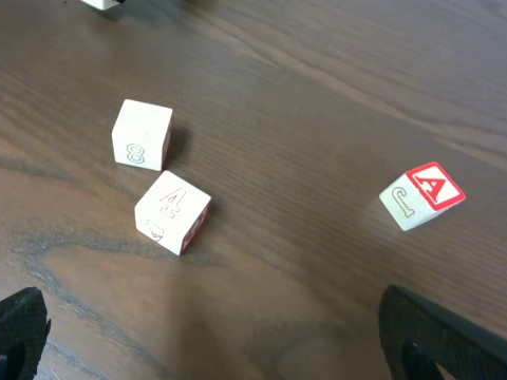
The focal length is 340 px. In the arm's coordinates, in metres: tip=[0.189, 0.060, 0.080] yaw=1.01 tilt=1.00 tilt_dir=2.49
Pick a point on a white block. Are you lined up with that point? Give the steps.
White block: pixel (171, 209)
Where the gripper would land if lowered vertically: (182, 353)
Gap right in the picture ~ -0.010 m
Gap up in the picture ~ 0.063 m
Picture right, in the arm's axes = (cos(yaw), sin(yaw)) = (cos(1.01), sin(1.01)) = (0.532, 0.847)
Picture up, in the arm's axes = (-sin(yaw), cos(yaw)) = (-0.847, 0.532)
Move = gap right * picture right + gap up * picture up = -0.010 * (0.532, 0.847) + 0.063 * (-0.847, 0.532) = (-0.059, 0.025) m
New position = tip + move = (0.189, 0.060) + (-0.059, 0.025) = (0.130, 0.085) m
Length of the move = sqrt((-0.059)**2 + 0.025**2) = 0.064 m
Lined up (within 0.02 m)? 0.064 >= 0.02, so no
